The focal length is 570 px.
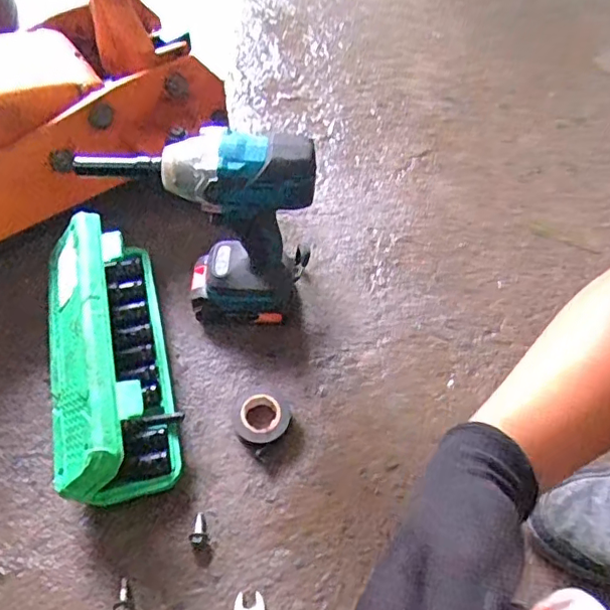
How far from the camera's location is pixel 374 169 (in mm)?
779

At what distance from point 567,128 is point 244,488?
0.690 meters

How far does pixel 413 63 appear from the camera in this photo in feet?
2.950

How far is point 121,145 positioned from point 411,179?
14.83 inches

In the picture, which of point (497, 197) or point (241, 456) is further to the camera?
point (497, 197)

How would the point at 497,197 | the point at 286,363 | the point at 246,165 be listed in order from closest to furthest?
the point at 246,165, the point at 286,363, the point at 497,197

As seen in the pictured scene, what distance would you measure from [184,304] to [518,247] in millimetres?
418

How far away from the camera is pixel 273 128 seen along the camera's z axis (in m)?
0.823

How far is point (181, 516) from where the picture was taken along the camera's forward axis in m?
0.534

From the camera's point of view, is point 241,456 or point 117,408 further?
point 241,456

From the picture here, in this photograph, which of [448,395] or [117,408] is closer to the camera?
[117,408]

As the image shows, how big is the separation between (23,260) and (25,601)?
14.35 inches

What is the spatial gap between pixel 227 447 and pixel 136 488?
9.5 centimetres

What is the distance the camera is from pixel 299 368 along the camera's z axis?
0.620 m

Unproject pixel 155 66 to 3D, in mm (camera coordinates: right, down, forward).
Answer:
(-169, -269, 640)

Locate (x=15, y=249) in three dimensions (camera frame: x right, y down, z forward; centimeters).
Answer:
(-34.2, -6.6, 66.8)

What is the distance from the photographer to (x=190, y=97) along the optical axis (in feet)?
2.269

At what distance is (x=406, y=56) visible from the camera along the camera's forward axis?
0.911 meters

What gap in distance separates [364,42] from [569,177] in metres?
0.402

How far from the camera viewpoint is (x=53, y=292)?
1.963 ft

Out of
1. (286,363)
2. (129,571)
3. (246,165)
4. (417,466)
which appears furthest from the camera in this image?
(286,363)

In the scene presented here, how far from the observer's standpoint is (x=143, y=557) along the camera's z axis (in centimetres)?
51.4

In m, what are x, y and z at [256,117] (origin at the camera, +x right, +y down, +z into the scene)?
(-0.072, -0.275, 0.830)
